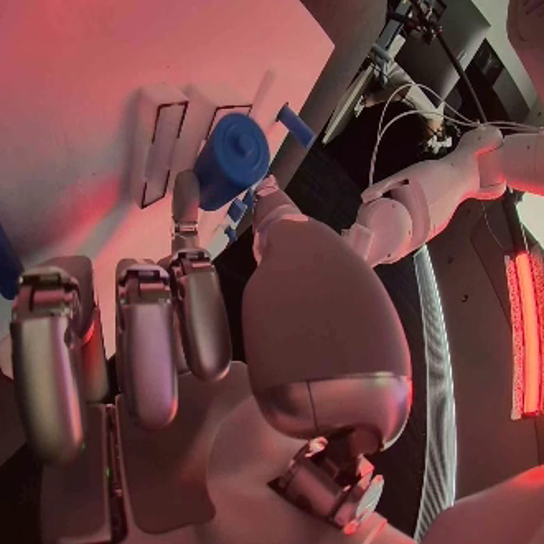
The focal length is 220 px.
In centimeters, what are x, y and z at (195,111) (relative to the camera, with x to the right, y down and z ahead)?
(-3.5, -6.1, 9.0)

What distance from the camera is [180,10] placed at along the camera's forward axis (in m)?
0.06

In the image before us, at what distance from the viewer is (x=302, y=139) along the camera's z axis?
0.20 m

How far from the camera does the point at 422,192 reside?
307 mm

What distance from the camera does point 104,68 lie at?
0.158 feet

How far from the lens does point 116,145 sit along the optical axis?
2.97 inches

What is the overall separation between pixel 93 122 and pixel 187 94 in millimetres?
50

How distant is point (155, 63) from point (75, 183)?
0.06m

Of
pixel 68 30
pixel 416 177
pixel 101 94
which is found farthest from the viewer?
pixel 416 177

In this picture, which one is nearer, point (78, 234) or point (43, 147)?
point (43, 147)

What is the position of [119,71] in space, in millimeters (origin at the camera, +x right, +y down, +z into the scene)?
(-54, -59, 54)

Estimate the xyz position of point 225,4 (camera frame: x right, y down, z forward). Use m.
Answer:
(-0.017, -0.098, 0.070)

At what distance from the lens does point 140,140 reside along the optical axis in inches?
3.20

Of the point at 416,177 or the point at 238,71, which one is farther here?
the point at 416,177

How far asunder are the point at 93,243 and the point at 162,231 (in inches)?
2.87

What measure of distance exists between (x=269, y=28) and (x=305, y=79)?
126mm

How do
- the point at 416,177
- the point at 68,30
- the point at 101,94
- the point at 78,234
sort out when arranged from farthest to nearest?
the point at 416,177, the point at 78,234, the point at 101,94, the point at 68,30

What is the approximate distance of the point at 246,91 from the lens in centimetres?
13.6

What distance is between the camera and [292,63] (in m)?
0.16

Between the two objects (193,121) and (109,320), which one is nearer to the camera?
(193,121)

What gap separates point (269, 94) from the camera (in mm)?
164

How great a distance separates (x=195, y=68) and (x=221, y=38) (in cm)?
1.9
